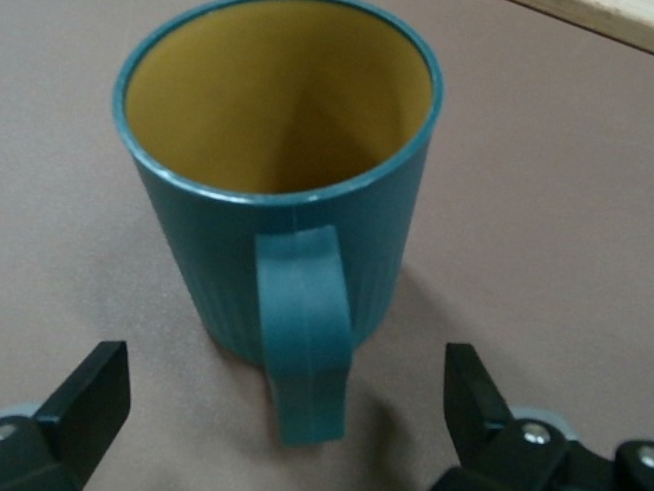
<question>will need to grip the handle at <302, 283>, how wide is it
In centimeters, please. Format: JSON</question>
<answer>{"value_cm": 1.8}</answer>
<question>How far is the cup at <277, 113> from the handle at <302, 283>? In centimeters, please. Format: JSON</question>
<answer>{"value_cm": 9.3}</answer>
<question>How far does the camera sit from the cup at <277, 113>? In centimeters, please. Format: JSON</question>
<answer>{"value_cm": 19.0}</answer>
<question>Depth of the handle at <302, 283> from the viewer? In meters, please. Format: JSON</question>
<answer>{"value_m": 0.108}</answer>
